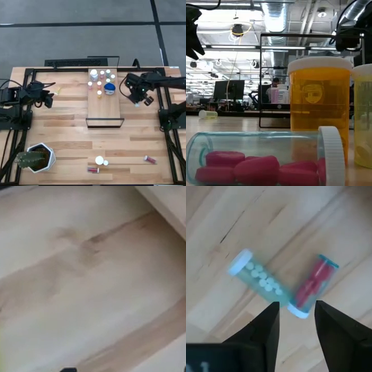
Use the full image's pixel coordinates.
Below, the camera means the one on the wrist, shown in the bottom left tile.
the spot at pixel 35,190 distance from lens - 39.5 cm
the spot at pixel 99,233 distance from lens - 37.9 cm
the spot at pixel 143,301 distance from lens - 34.4 cm
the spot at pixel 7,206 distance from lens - 37.5 cm
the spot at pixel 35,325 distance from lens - 30.9 cm
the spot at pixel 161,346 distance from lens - 32.0 cm
